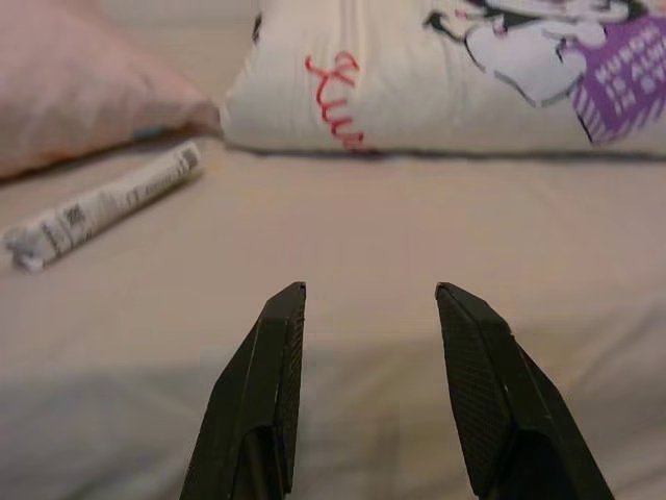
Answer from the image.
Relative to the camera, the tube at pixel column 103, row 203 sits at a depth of 10 inches.
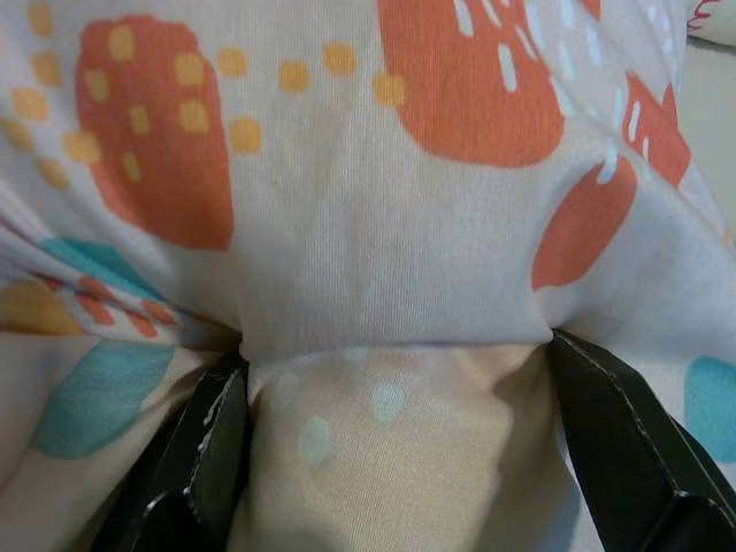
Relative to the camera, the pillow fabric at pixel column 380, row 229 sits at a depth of 3 inches.
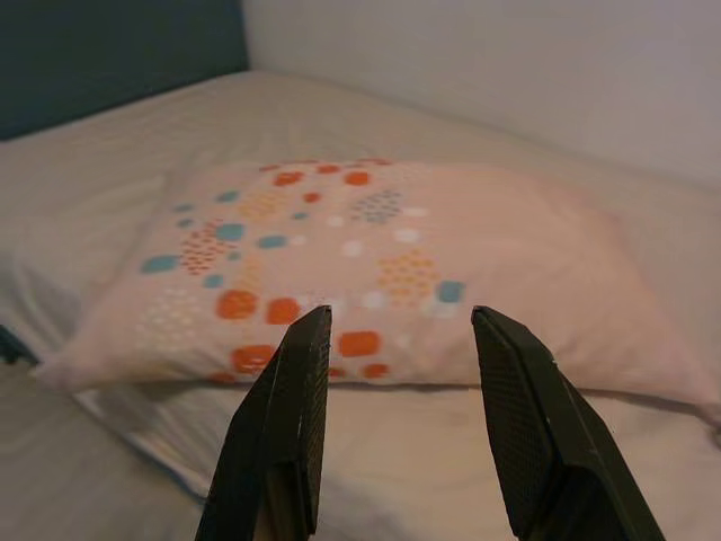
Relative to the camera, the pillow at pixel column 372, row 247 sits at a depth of 17 inches.
